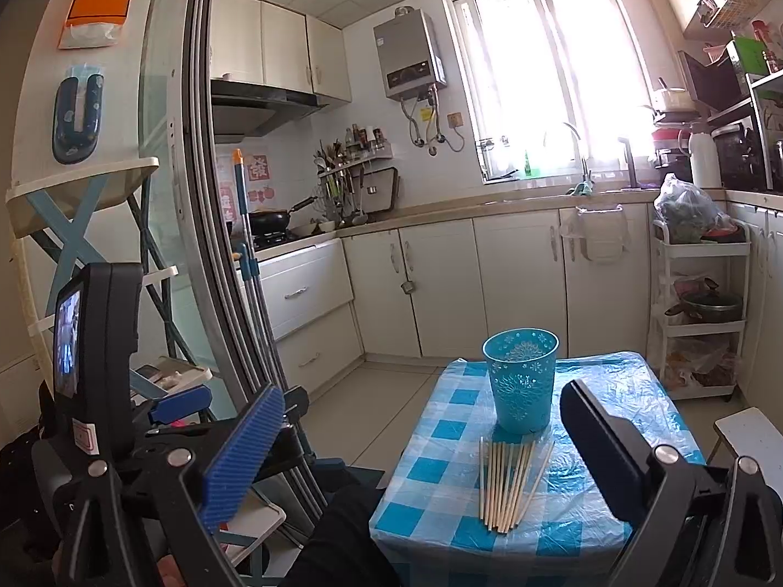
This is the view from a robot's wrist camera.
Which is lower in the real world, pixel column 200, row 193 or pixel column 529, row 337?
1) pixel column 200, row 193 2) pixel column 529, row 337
2)
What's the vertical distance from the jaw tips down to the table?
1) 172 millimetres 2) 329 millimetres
2)
